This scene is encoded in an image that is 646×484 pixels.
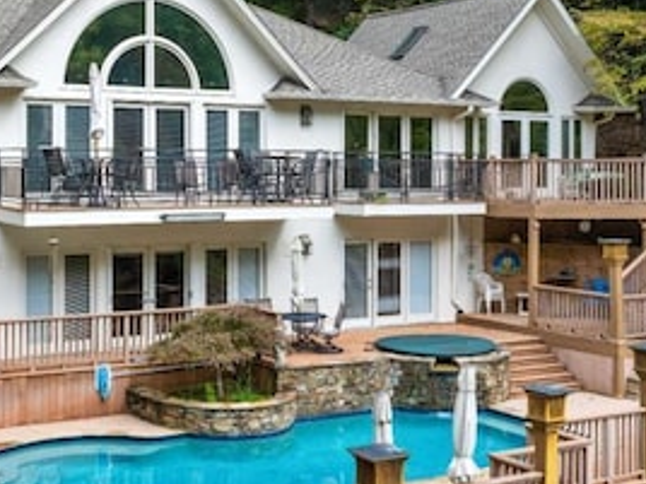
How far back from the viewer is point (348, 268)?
65.9ft

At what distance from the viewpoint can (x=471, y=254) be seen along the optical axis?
2156 centimetres

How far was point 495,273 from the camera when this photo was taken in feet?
71.2

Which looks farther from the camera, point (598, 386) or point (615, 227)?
point (615, 227)

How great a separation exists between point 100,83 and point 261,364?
605 centimetres

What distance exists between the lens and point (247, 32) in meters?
18.0

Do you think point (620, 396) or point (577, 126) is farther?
point (577, 126)

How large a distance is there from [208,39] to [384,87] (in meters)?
4.47

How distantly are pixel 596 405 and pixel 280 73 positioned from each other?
891 cm

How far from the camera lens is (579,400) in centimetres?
1621

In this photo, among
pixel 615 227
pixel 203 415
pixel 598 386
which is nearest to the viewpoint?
pixel 203 415

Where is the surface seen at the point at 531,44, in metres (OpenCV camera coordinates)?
(5.08, -4.89, 21.86)

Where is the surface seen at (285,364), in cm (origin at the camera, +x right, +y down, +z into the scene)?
(-69, 212, 1555)

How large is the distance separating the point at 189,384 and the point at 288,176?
15.4ft

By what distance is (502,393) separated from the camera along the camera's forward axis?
16.5 metres

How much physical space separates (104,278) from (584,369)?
9319 mm

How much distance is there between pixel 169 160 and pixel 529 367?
8.05 m

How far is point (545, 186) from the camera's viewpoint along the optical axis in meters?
20.0

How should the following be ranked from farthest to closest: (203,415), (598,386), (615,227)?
(615,227) > (598,386) > (203,415)

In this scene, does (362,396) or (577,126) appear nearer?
(362,396)

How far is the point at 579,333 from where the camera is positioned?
58.0 ft

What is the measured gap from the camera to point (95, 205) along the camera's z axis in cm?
1538

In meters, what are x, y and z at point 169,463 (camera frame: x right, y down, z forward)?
(-2.31, 3.30, 13.26)
